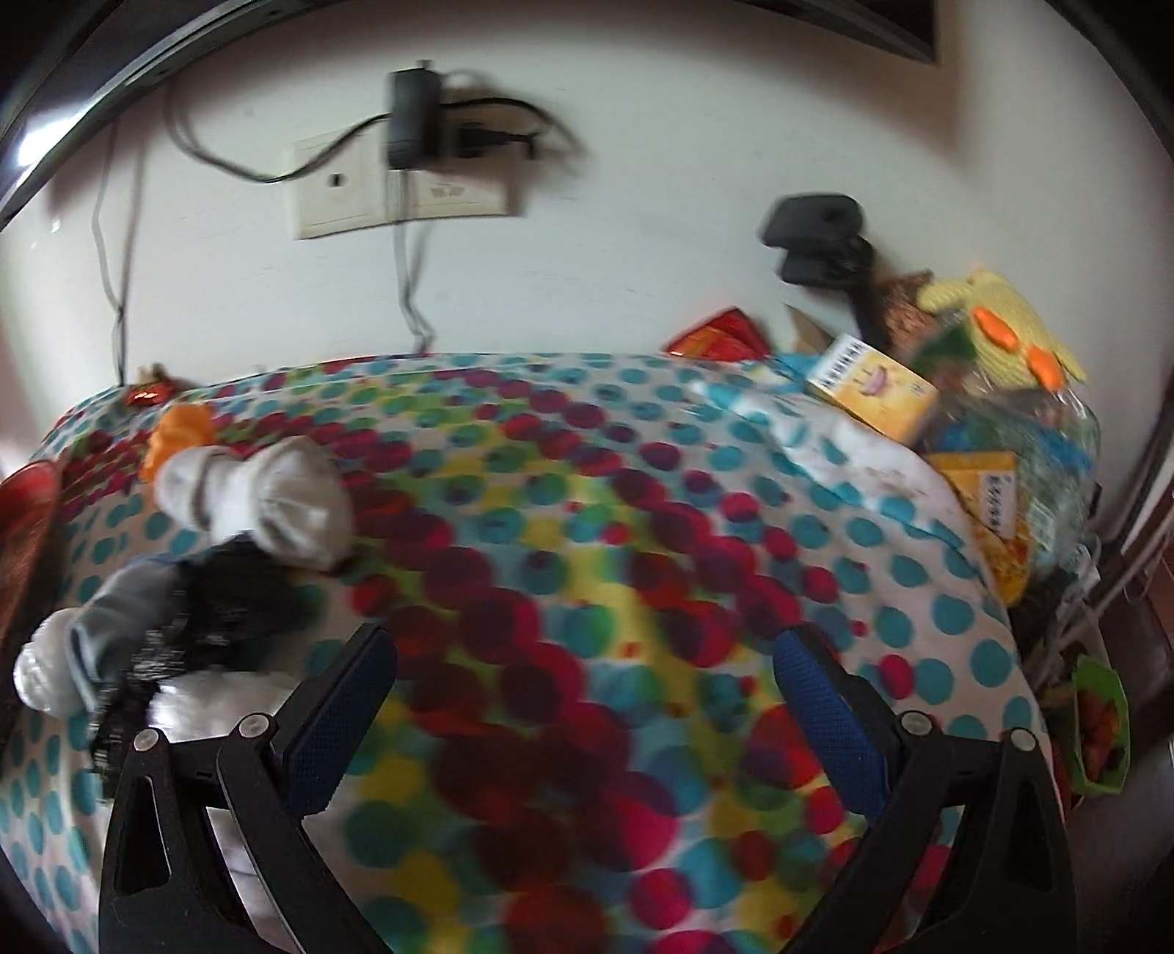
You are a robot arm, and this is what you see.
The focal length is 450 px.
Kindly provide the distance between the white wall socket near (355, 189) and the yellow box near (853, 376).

Approx. 38.8 centimetres

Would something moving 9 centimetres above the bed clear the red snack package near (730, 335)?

Yes

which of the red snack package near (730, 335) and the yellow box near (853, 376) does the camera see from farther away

The red snack package

